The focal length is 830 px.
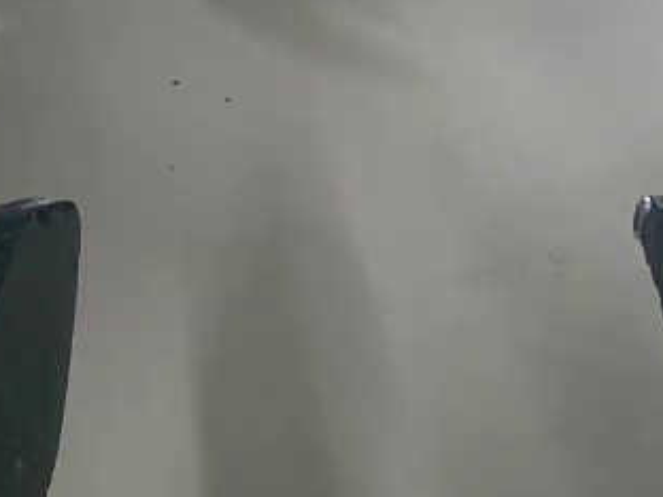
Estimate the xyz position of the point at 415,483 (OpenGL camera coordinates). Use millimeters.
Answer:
(11, -32, -120)

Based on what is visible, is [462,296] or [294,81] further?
[294,81]

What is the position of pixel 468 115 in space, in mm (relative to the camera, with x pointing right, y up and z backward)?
(28, 28, -174)

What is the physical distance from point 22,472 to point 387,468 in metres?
0.058

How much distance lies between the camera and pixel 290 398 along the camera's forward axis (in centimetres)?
13.0

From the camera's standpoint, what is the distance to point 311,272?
0.482ft

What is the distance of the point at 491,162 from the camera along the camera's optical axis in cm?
16.3

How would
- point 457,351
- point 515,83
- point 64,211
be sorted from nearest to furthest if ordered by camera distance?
point 64,211 < point 457,351 < point 515,83

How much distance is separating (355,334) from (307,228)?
0.026 m

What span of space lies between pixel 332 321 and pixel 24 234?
0.225 ft

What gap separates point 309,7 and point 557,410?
126 mm

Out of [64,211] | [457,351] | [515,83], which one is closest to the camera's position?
[64,211]

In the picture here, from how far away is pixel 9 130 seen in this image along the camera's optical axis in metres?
0.181

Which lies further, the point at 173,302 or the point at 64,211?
the point at 173,302

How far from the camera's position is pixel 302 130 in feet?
0.571

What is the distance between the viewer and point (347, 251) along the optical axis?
0.150m

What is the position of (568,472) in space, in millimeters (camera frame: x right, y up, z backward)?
(32, -30, -117)

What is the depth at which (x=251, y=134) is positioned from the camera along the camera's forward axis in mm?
175

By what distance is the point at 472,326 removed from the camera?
0.137m

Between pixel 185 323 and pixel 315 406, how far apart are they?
27 millimetres

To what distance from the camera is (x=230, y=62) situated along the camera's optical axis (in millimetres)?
194

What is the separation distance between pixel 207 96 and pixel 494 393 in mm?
96
